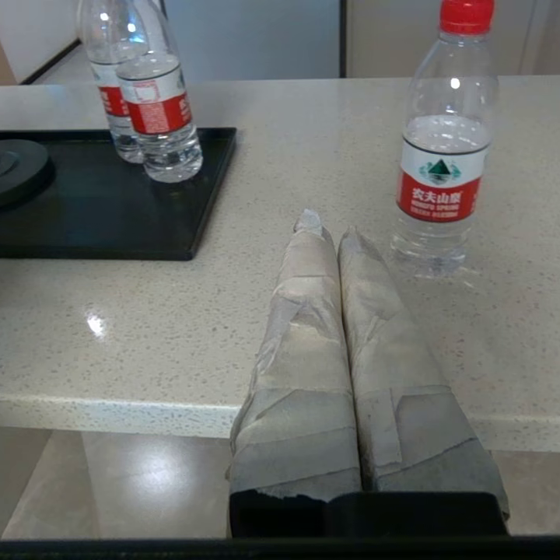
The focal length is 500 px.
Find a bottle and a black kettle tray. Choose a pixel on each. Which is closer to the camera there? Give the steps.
Bottle: at (454, 84), depth ≈ 31.8 cm
Black kettle tray: at (108, 215), depth ≈ 50.5 cm
Compare the depths: 31.8 < 50.5
Closer to the camera: bottle
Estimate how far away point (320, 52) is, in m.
1.72
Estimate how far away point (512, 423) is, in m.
0.33
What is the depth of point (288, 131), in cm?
62.3
